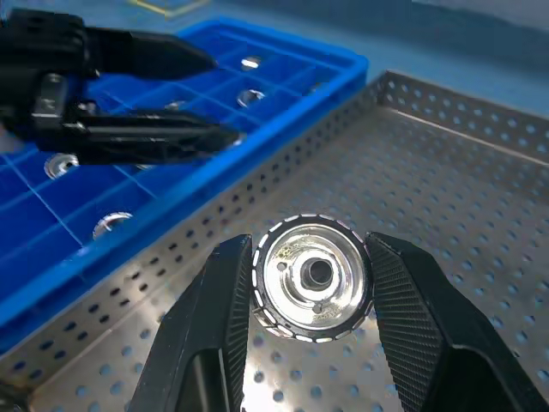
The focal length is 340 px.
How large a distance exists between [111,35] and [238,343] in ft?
0.644

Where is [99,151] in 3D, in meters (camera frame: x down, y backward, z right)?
(-0.026, -0.169, -0.084)

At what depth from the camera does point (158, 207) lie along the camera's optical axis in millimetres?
229

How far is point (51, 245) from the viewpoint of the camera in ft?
0.819

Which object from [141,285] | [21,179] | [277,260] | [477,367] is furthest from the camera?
[21,179]

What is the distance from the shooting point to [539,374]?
8.06 inches

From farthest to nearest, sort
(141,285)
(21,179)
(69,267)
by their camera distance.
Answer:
(21,179) → (141,285) → (69,267)

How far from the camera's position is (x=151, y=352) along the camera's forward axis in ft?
0.202

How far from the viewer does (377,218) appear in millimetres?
296

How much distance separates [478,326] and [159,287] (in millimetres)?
232

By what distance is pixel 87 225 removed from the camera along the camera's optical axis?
0.264 m

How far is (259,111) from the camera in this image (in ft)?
1.185

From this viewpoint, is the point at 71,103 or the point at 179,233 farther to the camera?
the point at 179,233

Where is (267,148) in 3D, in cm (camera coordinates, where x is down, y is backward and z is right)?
(-4.8, -28.7, -0.1)

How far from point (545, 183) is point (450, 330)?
342mm

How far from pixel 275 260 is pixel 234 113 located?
0.280 m

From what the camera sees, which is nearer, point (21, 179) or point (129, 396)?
point (129, 396)

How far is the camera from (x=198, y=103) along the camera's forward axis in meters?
0.365

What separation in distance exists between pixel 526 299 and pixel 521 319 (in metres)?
0.019

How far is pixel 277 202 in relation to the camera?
30.9 centimetres

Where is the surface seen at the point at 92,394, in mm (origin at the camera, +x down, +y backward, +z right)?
(122, -215, -112)
